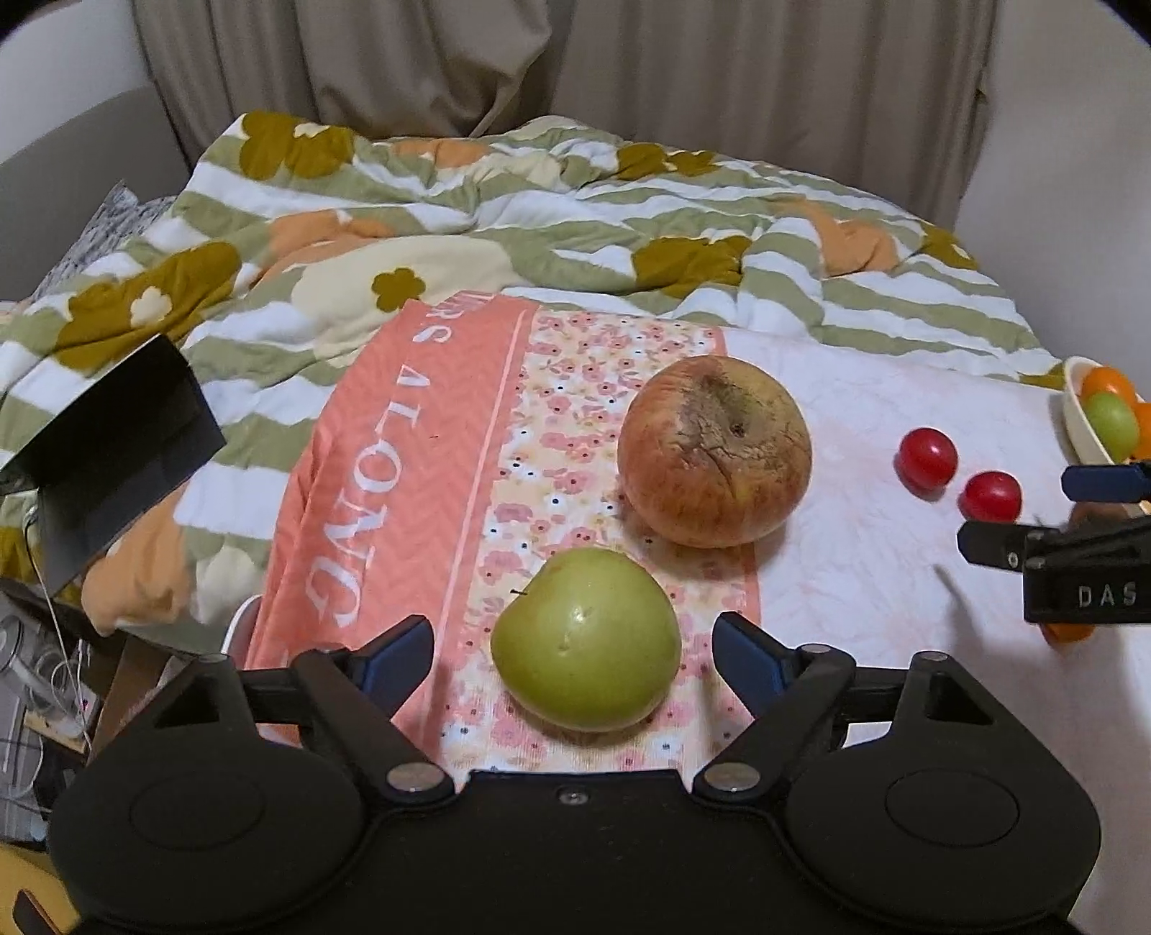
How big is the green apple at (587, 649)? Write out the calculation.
Actual span ~ 5.1 cm
Edge pixels: (532, 713), (651, 577)
Apparent span = sqrt((651 - 532)**2 + (713 - 577)**2) = 181 px
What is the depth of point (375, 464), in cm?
21.7
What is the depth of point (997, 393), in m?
0.28
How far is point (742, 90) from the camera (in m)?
0.97
